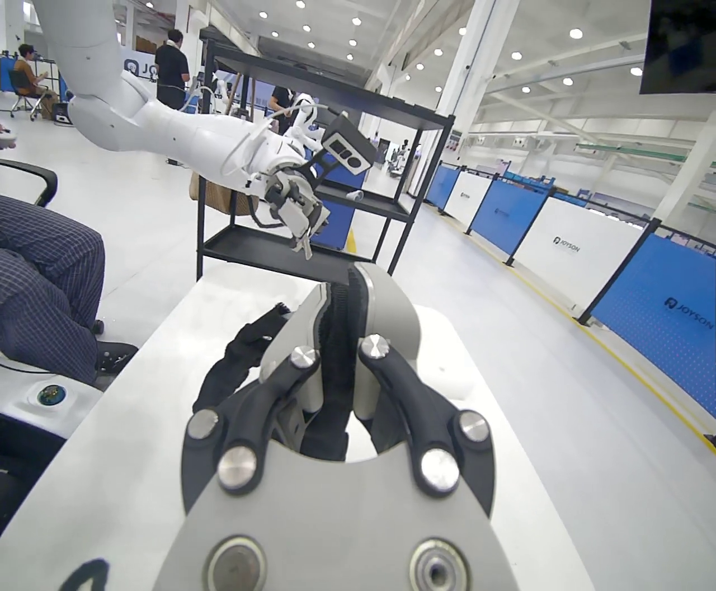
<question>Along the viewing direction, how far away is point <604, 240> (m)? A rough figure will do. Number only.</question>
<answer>2.8</answer>
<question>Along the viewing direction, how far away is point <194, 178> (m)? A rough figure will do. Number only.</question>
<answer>1.0</answer>
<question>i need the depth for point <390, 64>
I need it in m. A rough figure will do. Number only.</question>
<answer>5.0</answer>
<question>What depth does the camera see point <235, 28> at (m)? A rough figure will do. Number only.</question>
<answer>4.7</answer>
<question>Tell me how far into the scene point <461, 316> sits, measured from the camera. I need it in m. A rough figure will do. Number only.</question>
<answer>2.2</answer>
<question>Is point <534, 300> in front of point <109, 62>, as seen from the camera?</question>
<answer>no</answer>
